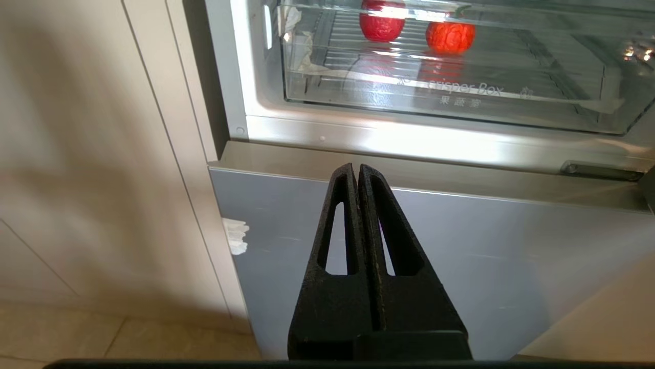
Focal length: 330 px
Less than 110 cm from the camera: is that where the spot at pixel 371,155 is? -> yes
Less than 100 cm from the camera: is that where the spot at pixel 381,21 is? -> yes
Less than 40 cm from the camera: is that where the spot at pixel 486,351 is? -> no
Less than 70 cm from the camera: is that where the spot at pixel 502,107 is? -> yes
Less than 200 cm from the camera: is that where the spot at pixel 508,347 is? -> yes
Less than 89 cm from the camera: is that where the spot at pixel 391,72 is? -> yes
